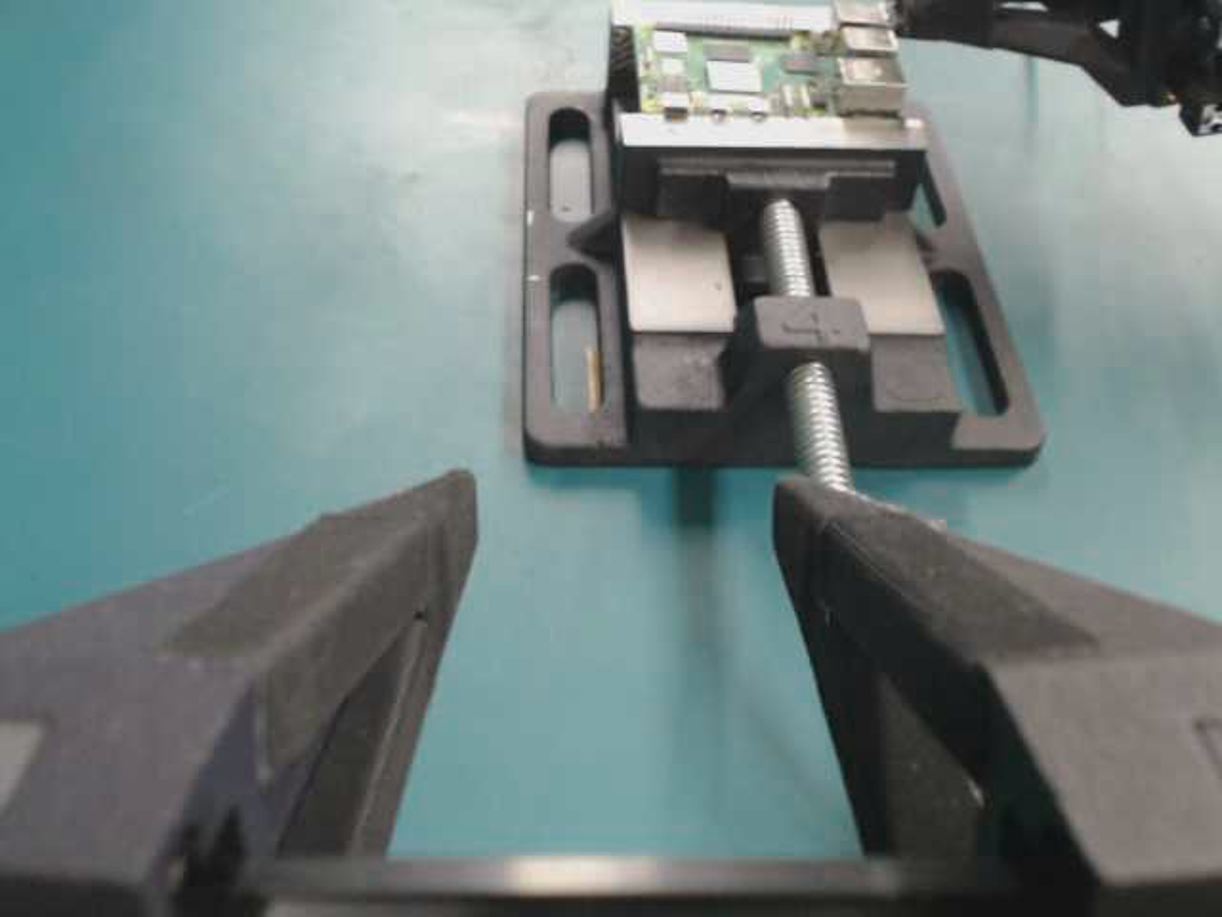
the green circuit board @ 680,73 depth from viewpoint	42.6 centimeters
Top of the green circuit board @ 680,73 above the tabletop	6.8 centimeters
